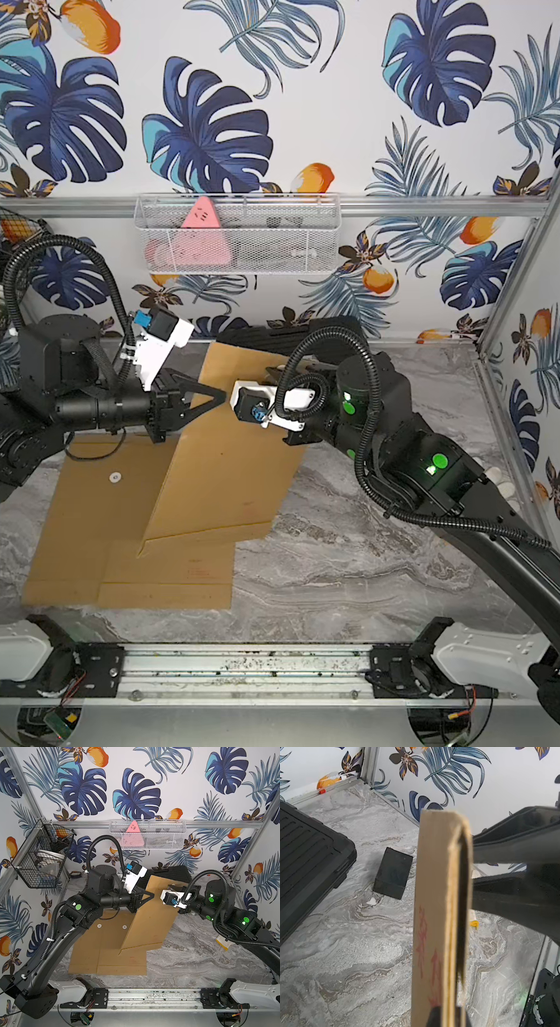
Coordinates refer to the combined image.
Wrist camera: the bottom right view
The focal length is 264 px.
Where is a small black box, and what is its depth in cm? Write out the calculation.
Pixel: (394, 873)
Edge pixels: (385, 895), (400, 852)
Span in pixels = sqrt((400 - 385)**2 + (895 - 852)**2) = 46 px
True span ~ 11.2 cm
Distance from the camera = focal length * true span / span in pixels = 264 * 11.2 / 46 = 64.3 cm
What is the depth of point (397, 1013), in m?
0.470
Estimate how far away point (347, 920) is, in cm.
54.2
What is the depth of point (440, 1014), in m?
0.075
